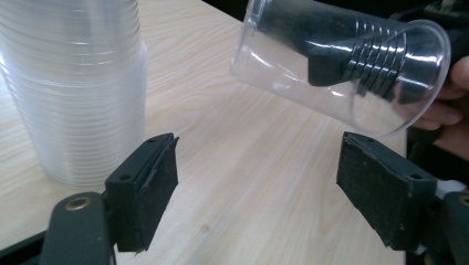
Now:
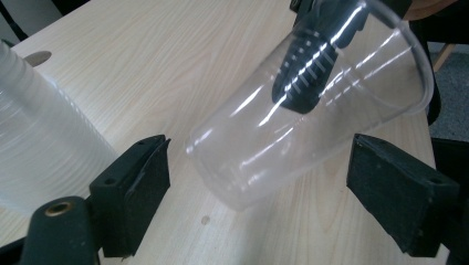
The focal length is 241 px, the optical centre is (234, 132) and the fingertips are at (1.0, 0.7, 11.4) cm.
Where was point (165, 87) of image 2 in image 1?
[197, 90]
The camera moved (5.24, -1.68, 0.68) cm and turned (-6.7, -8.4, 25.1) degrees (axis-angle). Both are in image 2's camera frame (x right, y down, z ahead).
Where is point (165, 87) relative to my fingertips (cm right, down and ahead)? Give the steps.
Match in image 1: (197, 90)
Lens distortion: small
Corrected for the turn = (197, 90) rotated by (6.7, 8.4, -25.1) degrees = (211, 74)
Shift in x = 211 - 165 = 46 px
Pixels from centre = 211 - 234 = -23 px
Depth = (focal length * move right - pixels from centre * move ahead) / shift = (241 * 5.24 - (-23) * 0.68) / 46 = (1262.84 - (-15.64)) / 46 = 1278.48 / 46 = 27.8 cm
Right of the camera = (x - centre x) * depth / focal length = (165 - 234) * 27.8 / 241 = -8.0 cm
Down from the camera = (y - centre y) * depth / focal length = (87 - 132) * 27.8 / 241 = -5.2 cm
From the fingertips = (right, down, depth) - fingertips = (-8.0, -5.2, 27.8) - (1.0, 0.7, 11.4) = (-9.0, -5.9, 16.4) cm
Would the fingertips close on that exact spot? no
